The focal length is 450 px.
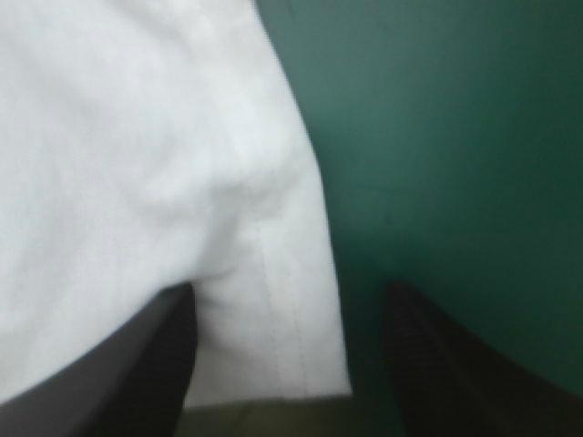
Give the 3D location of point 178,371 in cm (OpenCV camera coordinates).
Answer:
(-2.5, 4.0, 10.4)

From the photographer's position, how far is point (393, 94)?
0.116 meters

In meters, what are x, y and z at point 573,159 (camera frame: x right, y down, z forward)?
(0.074, -0.009, 0.118)

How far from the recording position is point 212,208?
115 millimetres

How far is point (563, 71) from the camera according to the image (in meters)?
0.115

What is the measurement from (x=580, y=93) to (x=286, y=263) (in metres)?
0.087

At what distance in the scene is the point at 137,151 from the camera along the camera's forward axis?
0.376ft

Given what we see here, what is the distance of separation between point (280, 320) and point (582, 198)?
8.5 centimetres

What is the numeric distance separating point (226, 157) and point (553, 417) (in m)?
0.084

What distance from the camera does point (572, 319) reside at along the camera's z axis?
4.82 inches

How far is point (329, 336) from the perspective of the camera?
0.121 m

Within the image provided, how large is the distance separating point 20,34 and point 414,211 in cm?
10.9

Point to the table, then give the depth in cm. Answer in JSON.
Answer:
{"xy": [455, 164], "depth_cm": 11.8}

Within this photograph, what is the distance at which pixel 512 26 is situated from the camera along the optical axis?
0.114 metres

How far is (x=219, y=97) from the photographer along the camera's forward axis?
0.379 feet
